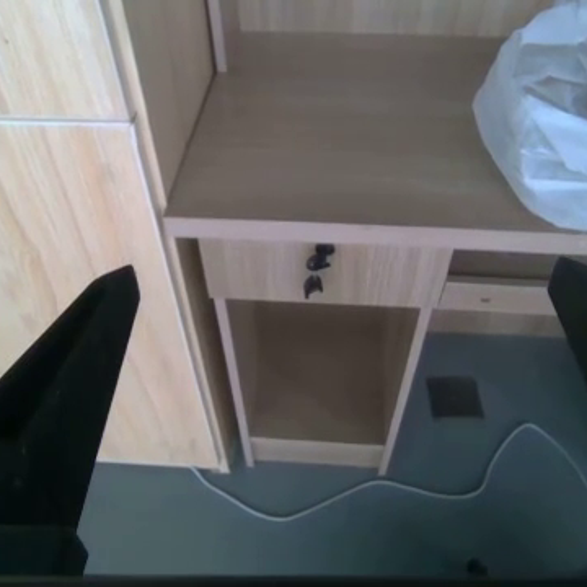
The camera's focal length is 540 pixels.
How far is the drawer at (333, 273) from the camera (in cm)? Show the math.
True span ≈ 28.6 cm
Edges: (205, 268), (444, 278)
Span in the image = √((444 − 205)² + (278 − 268)²) = 239 px
Depth = focal length × true span ÷ span in the image = 540 × 28.6 ÷ 239 = 64.6 cm
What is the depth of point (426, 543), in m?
1.01
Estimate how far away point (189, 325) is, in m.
0.71
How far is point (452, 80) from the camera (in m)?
0.75
